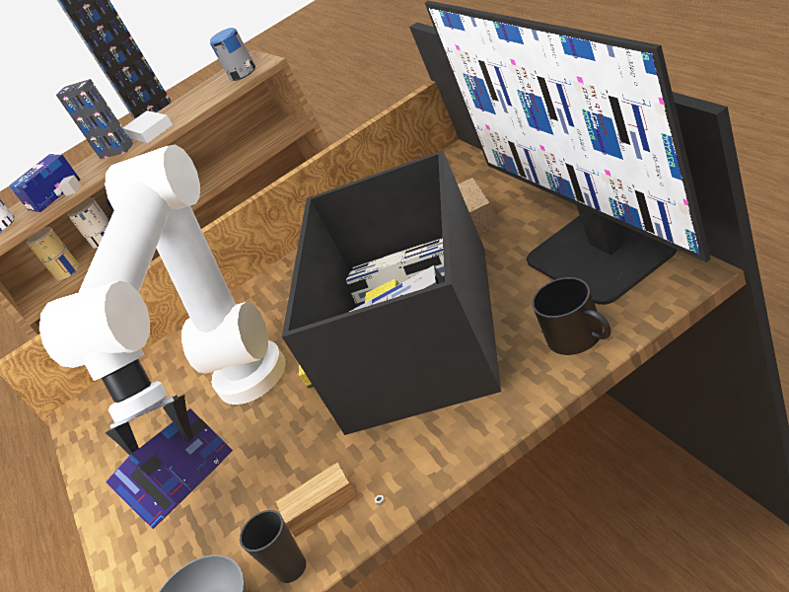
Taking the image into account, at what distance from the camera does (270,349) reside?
5.178 feet

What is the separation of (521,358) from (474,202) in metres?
0.401

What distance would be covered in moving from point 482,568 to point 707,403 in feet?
1.992

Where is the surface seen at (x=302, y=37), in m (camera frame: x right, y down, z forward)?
(-0.546, -1.533, 5.169)

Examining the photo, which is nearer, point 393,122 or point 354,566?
point 354,566

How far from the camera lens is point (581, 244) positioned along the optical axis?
1.498 m

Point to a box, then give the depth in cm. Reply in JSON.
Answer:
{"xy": [168, 469], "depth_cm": 123.5}

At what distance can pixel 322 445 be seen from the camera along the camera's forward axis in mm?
1385

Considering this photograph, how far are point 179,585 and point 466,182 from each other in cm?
91.1

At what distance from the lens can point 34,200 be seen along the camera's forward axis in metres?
2.007

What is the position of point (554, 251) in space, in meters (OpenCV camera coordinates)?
(0.278, -0.078, 1.513)

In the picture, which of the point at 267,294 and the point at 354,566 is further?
the point at 267,294

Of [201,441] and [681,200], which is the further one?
[201,441]

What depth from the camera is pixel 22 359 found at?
1709 millimetres

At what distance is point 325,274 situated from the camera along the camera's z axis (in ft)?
4.936

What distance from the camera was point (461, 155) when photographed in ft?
6.296

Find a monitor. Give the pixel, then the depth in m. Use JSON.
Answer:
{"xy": [580, 140], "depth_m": 1.283}

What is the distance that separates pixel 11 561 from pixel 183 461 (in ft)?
5.296

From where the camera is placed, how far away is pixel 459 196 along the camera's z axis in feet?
4.950
